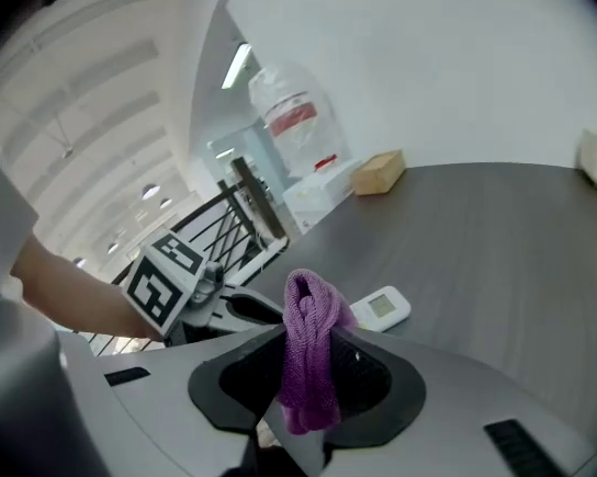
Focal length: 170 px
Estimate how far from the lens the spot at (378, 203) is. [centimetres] 43.3
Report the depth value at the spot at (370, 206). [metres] 0.441
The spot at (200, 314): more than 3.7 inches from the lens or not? yep
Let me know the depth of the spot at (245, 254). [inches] 94.5
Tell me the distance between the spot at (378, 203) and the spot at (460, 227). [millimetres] 237
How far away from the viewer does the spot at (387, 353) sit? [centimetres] 6.0
